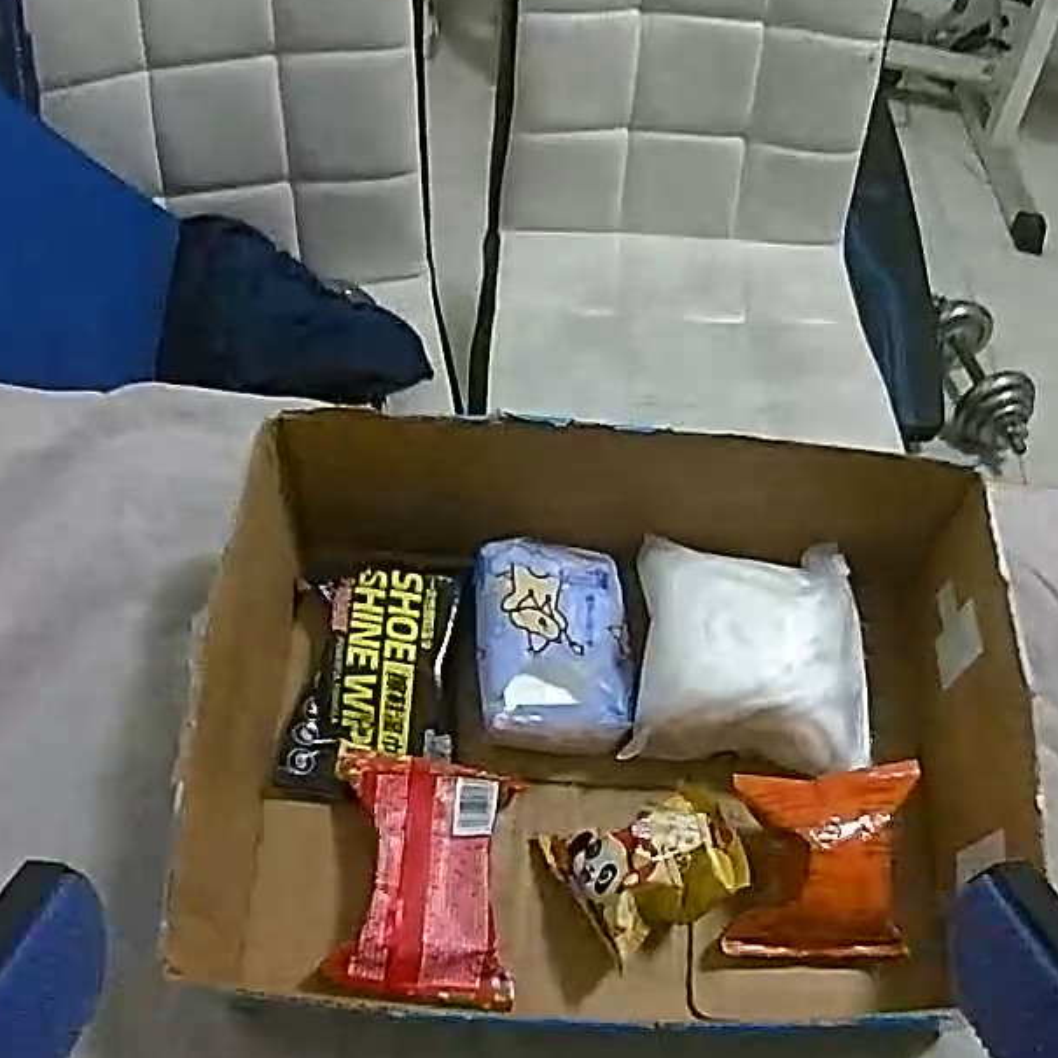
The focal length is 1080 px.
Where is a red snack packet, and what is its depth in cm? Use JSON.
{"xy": [424, 939], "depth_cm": 43.9}
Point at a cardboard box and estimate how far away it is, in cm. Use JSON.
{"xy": [268, 883], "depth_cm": 47.9}
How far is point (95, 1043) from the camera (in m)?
0.43
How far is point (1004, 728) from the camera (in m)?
0.44
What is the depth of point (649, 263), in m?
1.17
